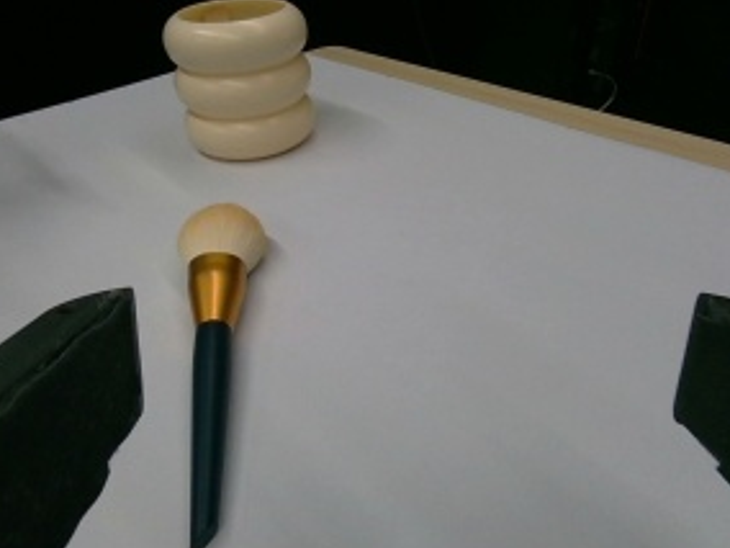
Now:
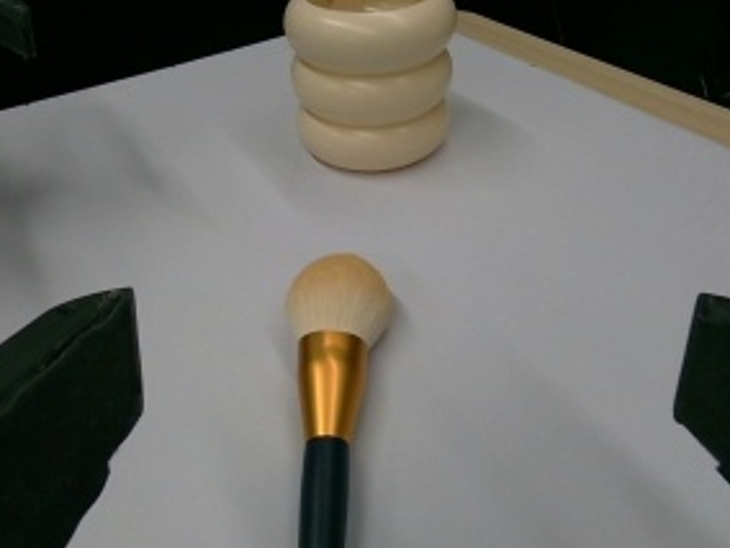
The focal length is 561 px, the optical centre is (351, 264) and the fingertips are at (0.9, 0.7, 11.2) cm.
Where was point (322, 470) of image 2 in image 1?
[208, 345]
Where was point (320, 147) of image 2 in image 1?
[205, 143]
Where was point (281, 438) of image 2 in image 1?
[178, 342]
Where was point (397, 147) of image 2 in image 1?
[271, 136]
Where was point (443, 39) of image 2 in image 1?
[298, 43]
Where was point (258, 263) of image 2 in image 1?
[154, 230]
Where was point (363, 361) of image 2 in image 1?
[242, 273]
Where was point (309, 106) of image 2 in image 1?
[193, 107]
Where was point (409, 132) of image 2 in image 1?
[280, 122]
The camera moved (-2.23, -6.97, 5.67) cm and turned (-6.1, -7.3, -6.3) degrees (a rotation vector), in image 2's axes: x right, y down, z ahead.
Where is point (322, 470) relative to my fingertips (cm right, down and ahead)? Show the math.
Match in image 1: (208, 345)
Lens distortion: small
Without the rotation = (208, 345) rotated by (6.1, 7.3, 6.3) degrees = (278, 272)
Parallax in y = 272 - 470 = -198 px
Pixels from centre = 272 - 264 = 8 px
Depth = (focal length · move down - pixels from centre · move ahead) / parallax = (561 · (-6.97) - 8 · 5.67) / (-198) = (-3910.17 - 45.36) / (-198) = -3955.53 / (-198) = 20.0 cm
Right of the camera = (x - centre x) · depth / focal length = (322 - 351) · 20.0 / 561 = -1.0 cm
Down from the camera = (y - centre y) · depth / focal length = (470 - 264) · 20.0 / 561 = 7.3 cm
Offset = (right, down, depth) - fingertips = (-1.0, 7.3, 20.0) - (0.9, 0.7, 11.2) = (-1.9, 6.6, 8.8) cm
Would the fingertips close on that exact spot? no
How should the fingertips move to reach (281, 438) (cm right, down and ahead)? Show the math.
Match in image 1: (178, 342)
Lens distortion: small
Without the rotation = (178, 342) rotated by (6.1, 7.3, 6.3) degrees = (251, 266)
Parallax in y = 266 - 438 = -172 px
Pixels from centre = 266 - 264 = 2 px
Depth = (focal length · move down - pixels from centre · move ahead) / parallax = (561 · (-6.97) - 2 · 5.67) / (-172) = (-3910.17 - 11.34) / (-172) = -3921.51 / (-172) = 22.8 cm
Right of the camera = (x - centre x) · depth / focal length = (281 - 351) · 22.8 / 561 = -2.8 cm
Down from the camera = (y - centre y) · depth / focal length = (438 - 264) · 22.8 / 561 = 7.1 cm
Offset = (right, down, depth) - fingertips = (-2.8, 7.1, 22.8) - (0.9, 0.7, 11.2) = (-3.7, 6.4, 11.6) cm
Would the fingertips close on that exact spot? no
